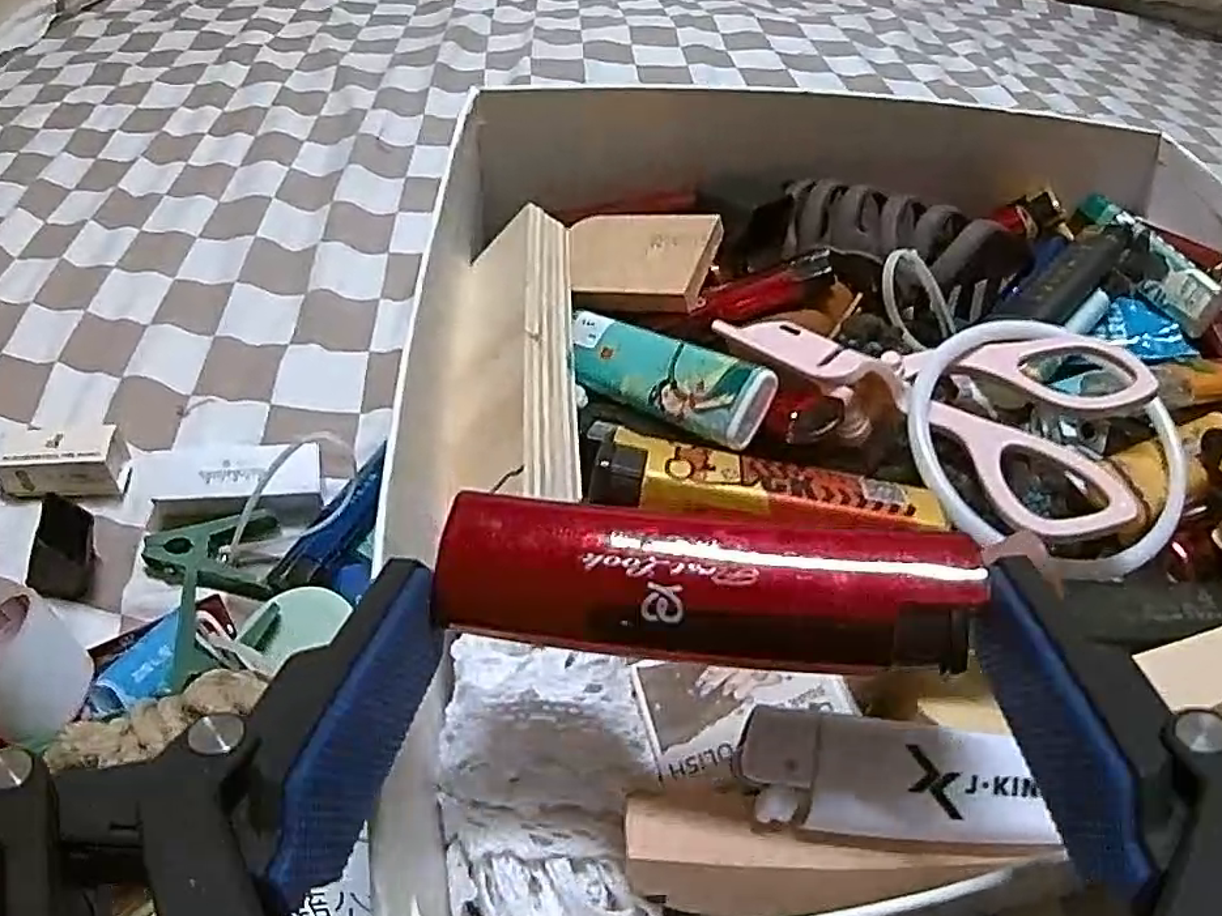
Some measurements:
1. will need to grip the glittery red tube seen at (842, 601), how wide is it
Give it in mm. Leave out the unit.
21
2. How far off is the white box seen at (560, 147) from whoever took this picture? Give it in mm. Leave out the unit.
285
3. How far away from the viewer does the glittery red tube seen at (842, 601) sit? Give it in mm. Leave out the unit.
105
